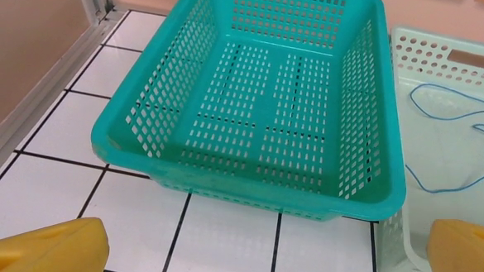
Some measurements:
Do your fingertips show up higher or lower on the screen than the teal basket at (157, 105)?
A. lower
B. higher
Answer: A
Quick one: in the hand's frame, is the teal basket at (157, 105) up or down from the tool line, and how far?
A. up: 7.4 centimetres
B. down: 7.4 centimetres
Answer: B
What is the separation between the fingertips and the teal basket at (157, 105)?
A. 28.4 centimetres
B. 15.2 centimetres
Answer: A
